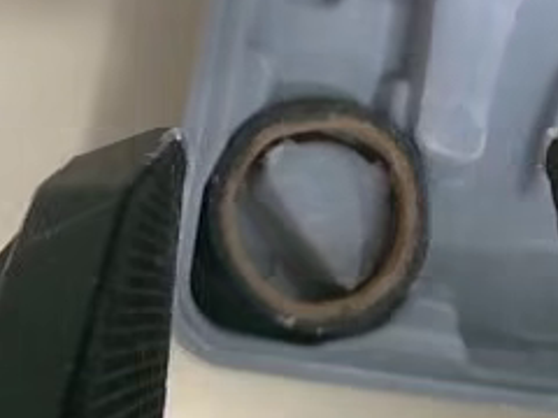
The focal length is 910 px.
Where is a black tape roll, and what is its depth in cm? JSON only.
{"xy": [233, 289], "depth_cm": 16.5}
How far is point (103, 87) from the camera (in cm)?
17.7
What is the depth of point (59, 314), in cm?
6.5
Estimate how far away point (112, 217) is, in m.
0.07
